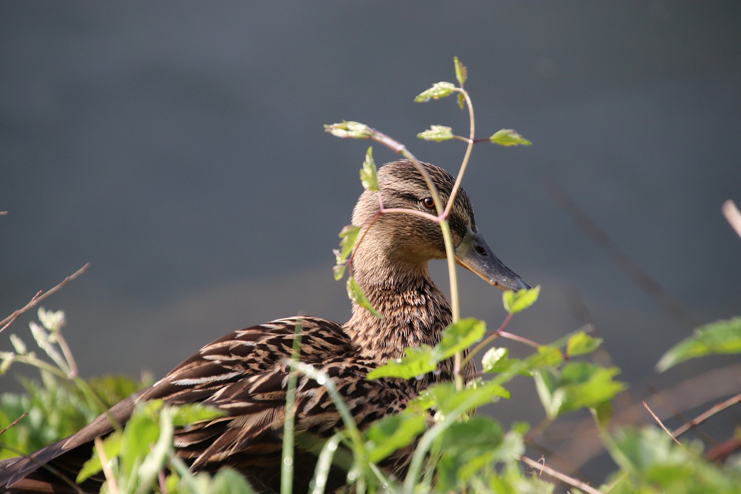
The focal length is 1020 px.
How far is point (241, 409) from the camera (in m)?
0.772
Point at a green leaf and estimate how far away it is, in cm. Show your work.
Position in the image: (576, 387)
Opposite edges: (538, 391), (624, 383)
Apparent size = sqrt((624 - 538)**2 + (391 - 383)**2) = 86 px
Physical size ~ 4.6 cm
Depth = focal length * physical size / apparent size = 1020 * 4.6 / 86 = 54.6 cm
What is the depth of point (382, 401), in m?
0.802
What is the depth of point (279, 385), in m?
0.787
